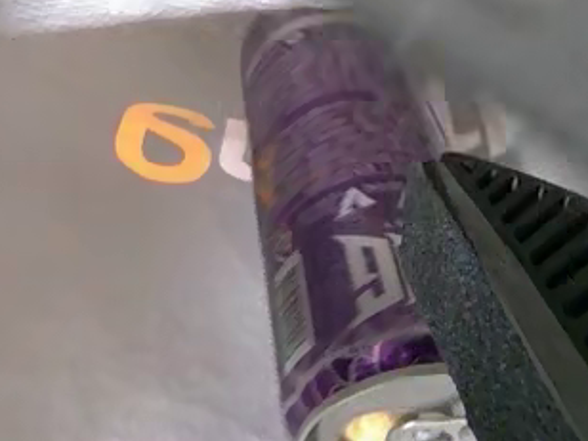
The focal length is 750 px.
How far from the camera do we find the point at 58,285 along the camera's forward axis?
251 millimetres

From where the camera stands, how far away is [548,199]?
0.101 meters

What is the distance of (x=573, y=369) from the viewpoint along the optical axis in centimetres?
7.6

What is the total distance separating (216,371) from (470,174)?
0.181m

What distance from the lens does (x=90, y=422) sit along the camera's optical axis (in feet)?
0.748

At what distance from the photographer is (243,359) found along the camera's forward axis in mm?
276

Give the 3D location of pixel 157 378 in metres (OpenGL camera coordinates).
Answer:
(-0.046, -0.053, -0.255)

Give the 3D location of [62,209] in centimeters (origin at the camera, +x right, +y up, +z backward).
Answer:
(-8.6, 0.4, -27.2)

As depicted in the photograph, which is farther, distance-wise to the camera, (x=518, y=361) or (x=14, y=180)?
(x=14, y=180)

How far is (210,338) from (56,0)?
0.207 m

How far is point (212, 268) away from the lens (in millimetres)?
290

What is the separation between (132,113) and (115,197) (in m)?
0.042

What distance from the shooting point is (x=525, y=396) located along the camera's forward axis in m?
0.080

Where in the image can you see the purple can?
(342,226)

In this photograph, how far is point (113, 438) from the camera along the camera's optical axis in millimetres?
230

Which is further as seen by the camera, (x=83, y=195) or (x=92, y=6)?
(x=83, y=195)

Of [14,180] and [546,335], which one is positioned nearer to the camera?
[546,335]

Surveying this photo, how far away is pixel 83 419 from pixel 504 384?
0.171 m
